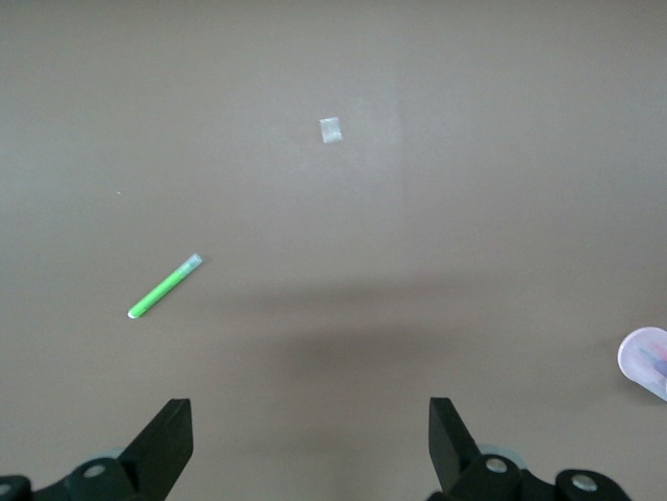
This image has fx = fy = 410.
(1) Relative to the gripper, where exactly is the green pen near x=189, y=266: left/right, above/below, ahead/behind?
[1] 0.195 m to the right; 0.011 m up; 0.397 m forward
[2] 0.195 m to the left; 0.011 m up; 0.397 m forward
Solution: 2
